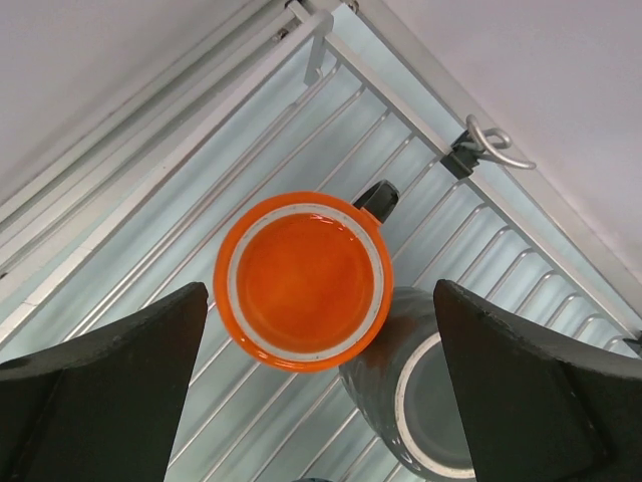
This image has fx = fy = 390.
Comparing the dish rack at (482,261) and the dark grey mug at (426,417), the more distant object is the dish rack.
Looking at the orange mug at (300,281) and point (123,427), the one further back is the orange mug at (300,281).
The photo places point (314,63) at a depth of 280 millimeters.
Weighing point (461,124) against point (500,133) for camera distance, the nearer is point (500,133).
